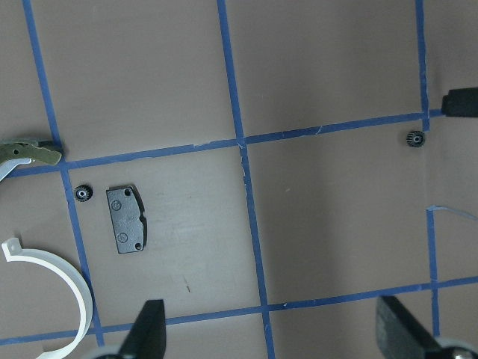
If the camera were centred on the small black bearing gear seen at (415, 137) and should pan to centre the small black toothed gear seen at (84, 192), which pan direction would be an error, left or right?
right
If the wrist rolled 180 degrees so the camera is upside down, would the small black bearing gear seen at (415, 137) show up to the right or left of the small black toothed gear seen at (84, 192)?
left
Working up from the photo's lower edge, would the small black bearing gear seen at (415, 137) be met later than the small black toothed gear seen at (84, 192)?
yes
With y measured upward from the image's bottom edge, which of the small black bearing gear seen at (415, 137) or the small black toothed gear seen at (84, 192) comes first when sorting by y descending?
the small black bearing gear
